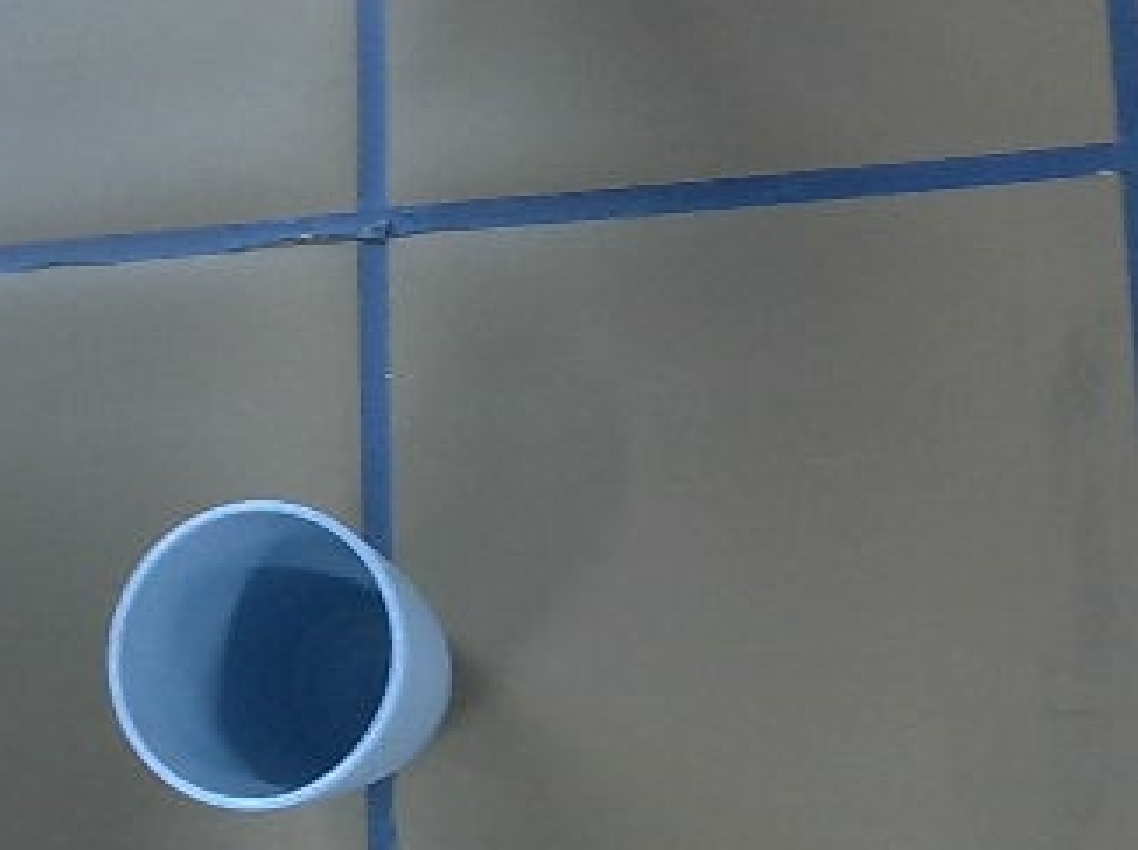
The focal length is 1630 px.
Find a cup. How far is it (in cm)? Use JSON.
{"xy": [274, 652], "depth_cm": 50.2}
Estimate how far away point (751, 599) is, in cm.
49.9
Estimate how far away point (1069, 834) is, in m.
0.477
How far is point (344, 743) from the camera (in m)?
0.513
